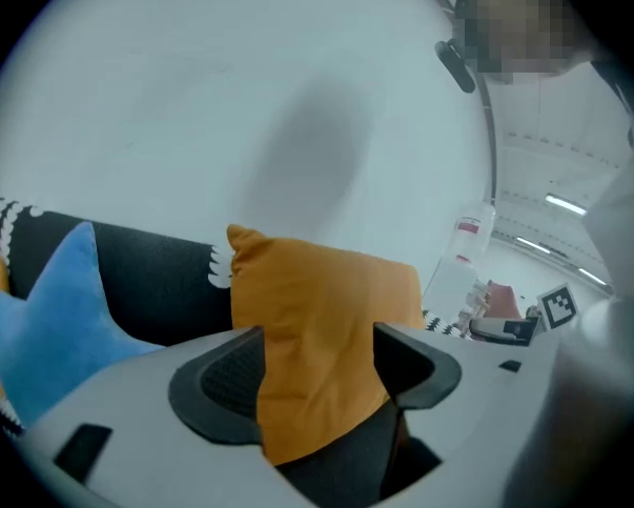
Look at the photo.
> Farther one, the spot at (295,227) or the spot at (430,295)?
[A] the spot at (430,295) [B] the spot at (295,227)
[A] the spot at (430,295)
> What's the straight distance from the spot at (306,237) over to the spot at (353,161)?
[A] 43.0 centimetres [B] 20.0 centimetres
[B] 20.0 centimetres
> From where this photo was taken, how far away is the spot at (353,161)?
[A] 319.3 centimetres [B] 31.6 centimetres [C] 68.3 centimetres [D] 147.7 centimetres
[B] 31.6 centimetres
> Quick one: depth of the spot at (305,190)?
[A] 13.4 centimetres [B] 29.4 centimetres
[B] 29.4 centimetres
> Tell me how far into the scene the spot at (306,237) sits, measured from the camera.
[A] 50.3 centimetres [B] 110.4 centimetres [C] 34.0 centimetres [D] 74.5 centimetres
[C] 34.0 centimetres
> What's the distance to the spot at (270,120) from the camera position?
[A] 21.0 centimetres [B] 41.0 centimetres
[A] 21.0 centimetres
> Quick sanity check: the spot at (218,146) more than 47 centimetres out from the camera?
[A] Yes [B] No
[B] No
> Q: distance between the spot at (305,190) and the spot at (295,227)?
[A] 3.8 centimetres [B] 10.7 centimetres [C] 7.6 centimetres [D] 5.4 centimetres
[C] 7.6 centimetres
